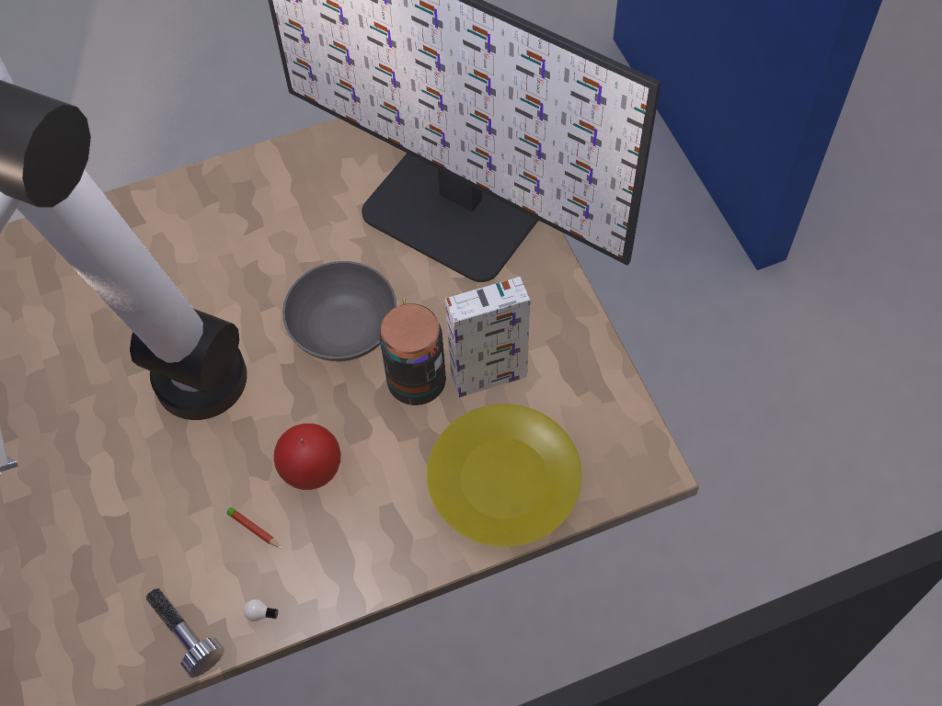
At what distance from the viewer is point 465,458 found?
149.9 centimetres

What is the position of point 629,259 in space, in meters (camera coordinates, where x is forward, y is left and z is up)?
(1.531, -0.202, 0.119)

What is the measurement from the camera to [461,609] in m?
2.308

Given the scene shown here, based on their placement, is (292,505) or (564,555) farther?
(564,555)

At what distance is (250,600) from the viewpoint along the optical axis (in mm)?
1400

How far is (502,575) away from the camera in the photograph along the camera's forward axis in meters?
2.338

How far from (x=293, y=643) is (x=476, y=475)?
29.6 centimetres

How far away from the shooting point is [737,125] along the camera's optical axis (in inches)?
98.86

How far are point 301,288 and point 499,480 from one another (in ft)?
1.212

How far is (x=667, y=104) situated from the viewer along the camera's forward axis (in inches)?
111.18

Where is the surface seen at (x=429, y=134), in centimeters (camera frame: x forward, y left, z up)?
(156.7, 5.4, 28.4)

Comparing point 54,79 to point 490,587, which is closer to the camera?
point 490,587

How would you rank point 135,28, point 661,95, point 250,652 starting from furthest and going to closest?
1. point 135,28
2. point 661,95
3. point 250,652

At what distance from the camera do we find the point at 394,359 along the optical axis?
1.442 metres

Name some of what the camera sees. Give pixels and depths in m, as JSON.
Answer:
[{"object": "box", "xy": [488, 335], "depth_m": 1.434}, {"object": "jar", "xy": [413, 354], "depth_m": 1.426}]

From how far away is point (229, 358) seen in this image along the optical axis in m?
1.501

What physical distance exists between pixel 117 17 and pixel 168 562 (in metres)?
2.055

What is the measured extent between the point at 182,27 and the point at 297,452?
77.26 inches
